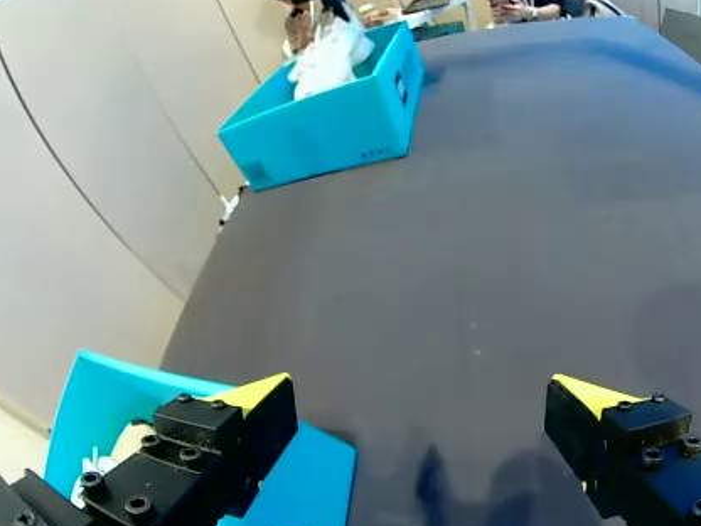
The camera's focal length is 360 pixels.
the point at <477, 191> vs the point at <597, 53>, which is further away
The point at <597, 53>.

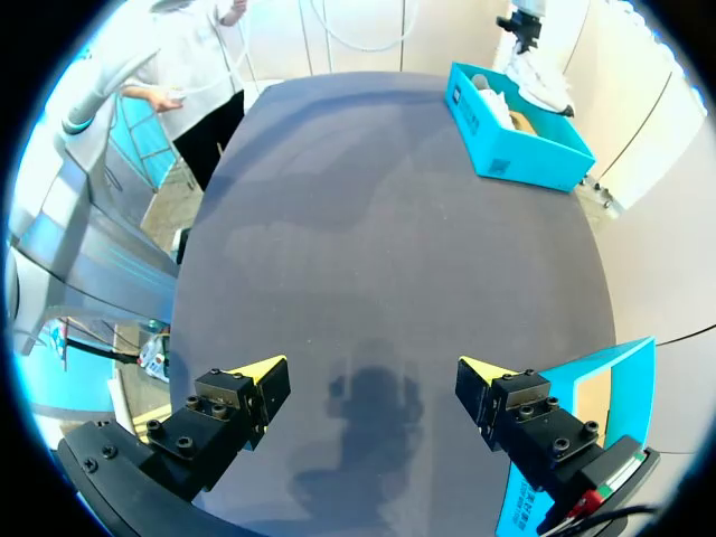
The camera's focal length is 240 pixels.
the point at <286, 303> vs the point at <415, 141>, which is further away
The point at <415, 141>.

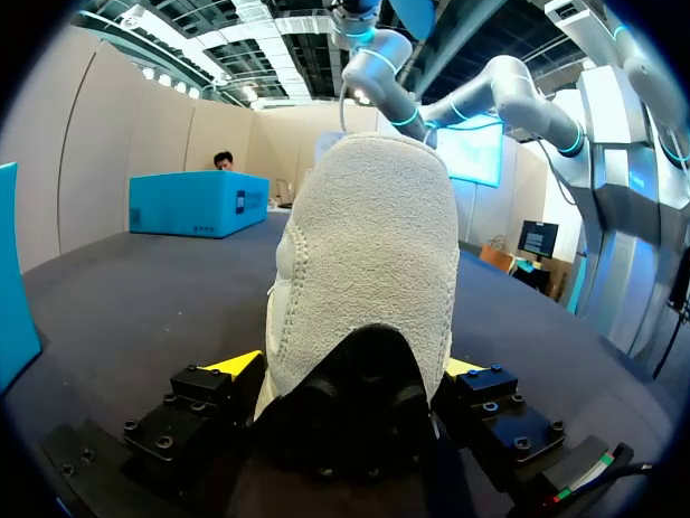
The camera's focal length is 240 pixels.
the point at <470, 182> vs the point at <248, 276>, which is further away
The point at <470, 182>.

